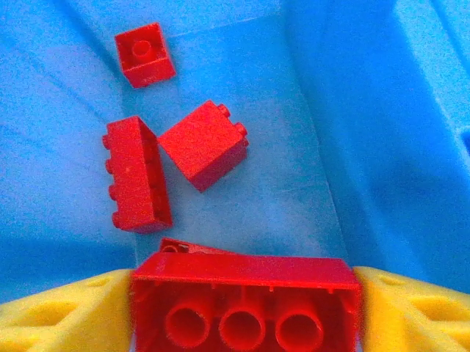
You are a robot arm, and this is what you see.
Give me the fingertip distance to the long red lego. Use m. 0.013
